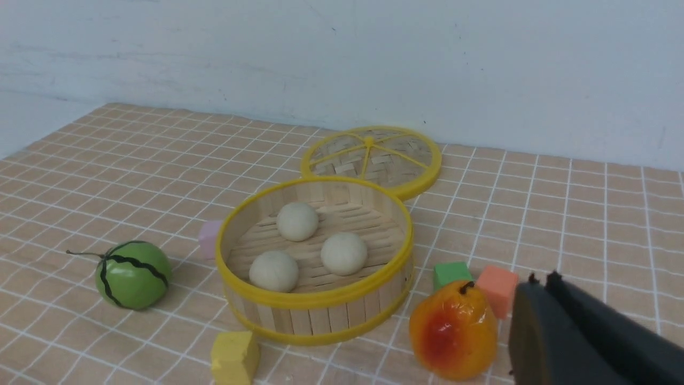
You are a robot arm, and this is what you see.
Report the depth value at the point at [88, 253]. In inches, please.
25.5 in

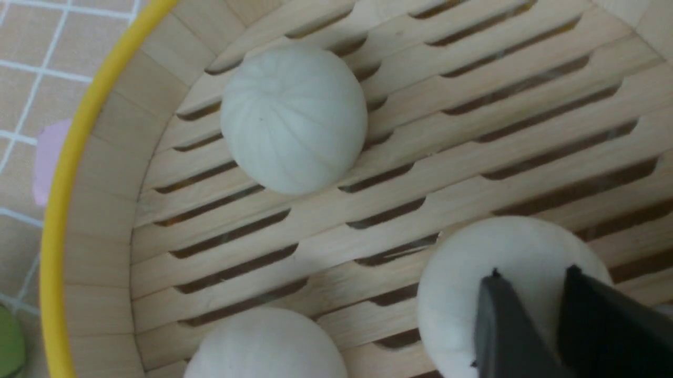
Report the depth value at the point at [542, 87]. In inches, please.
6.4 in

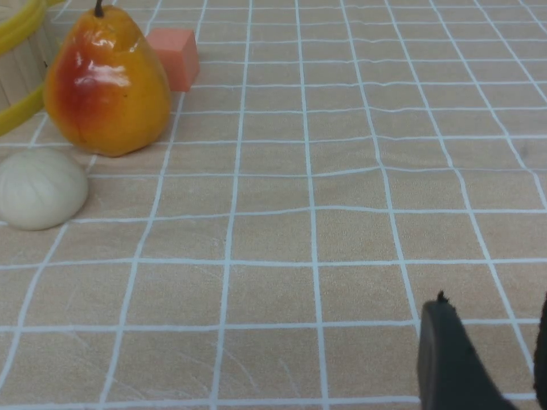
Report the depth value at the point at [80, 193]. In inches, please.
12.0 in

